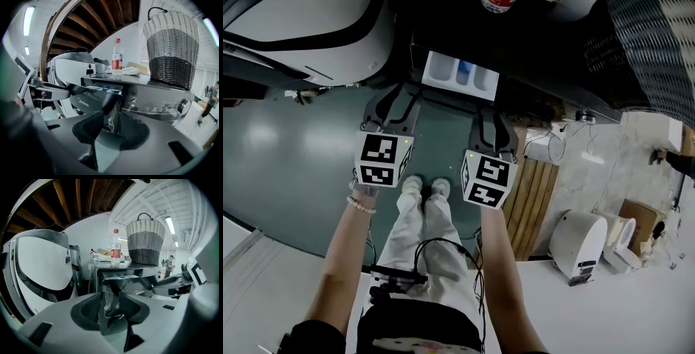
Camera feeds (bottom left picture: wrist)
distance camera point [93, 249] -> 1.471 m
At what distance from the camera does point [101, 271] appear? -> 0.155 m
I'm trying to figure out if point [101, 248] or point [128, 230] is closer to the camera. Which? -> point [128, 230]
